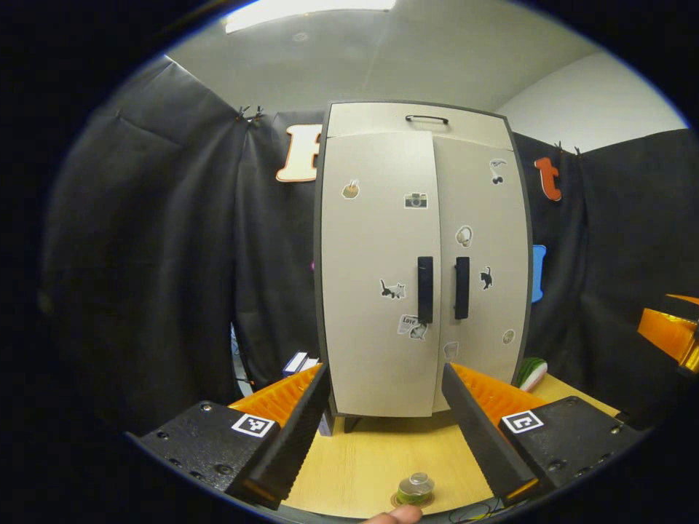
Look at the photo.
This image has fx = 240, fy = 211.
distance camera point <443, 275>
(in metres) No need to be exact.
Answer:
Around 0.44 metres.
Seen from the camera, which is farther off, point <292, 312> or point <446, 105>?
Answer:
Point <292, 312>, it's more distant.
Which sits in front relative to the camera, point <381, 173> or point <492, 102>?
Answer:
Should be point <381, 173>.
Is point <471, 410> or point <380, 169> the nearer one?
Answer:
Point <471, 410> is closer.
